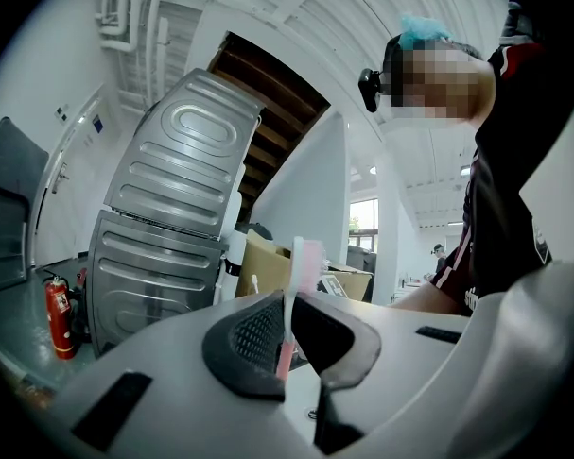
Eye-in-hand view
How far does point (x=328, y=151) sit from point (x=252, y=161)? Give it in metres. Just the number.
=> 0.95
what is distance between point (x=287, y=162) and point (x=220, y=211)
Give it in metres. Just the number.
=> 1.70
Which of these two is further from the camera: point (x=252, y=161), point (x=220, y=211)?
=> point (x=252, y=161)
